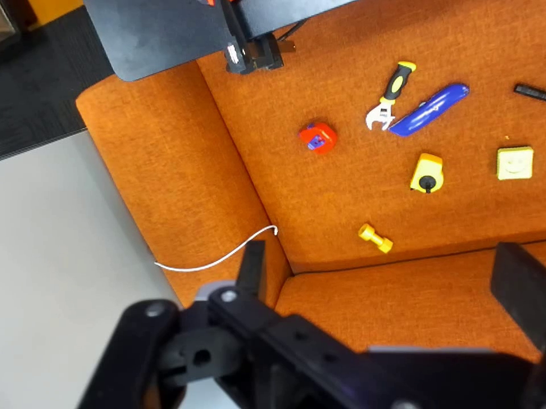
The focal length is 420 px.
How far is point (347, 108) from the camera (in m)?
0.708
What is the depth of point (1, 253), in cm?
62.0
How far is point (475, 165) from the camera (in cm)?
69.1
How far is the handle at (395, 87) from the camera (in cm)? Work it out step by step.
Actual size ~ 6.7 cm
Edges: (388, 102), (408, 62)
Size in the image = sqrt((408 - 388)**2 + (102 - 62)**2) = 45 px
Depth = focal length * actual size / size in the image = 420 * 6.7 / 45 = 62.5 cm
